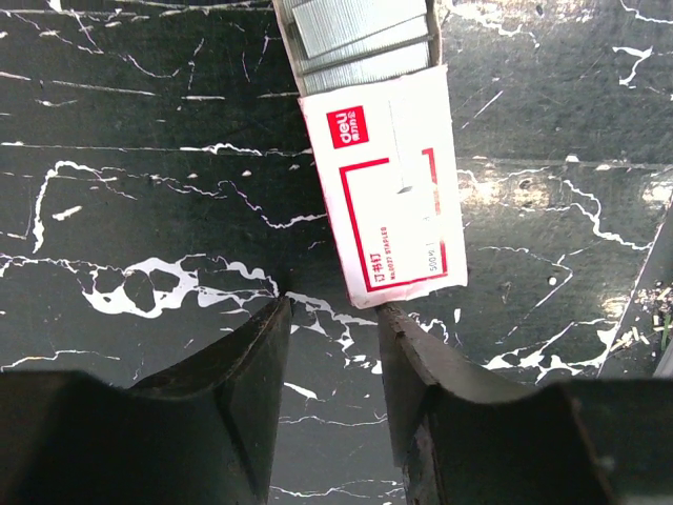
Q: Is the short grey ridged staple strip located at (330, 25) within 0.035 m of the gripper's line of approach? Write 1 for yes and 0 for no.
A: 0
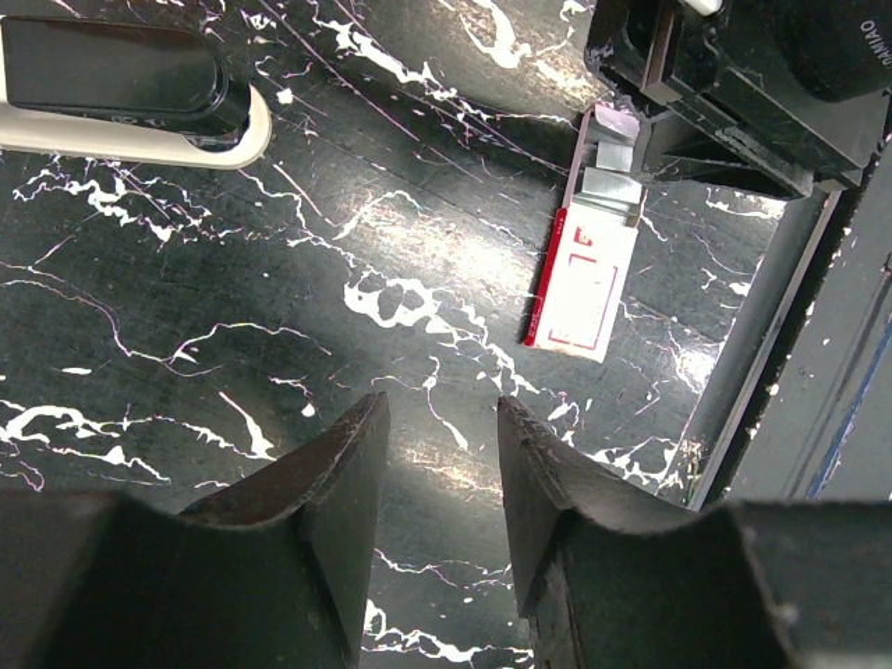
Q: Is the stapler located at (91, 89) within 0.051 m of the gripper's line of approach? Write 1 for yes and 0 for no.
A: 0
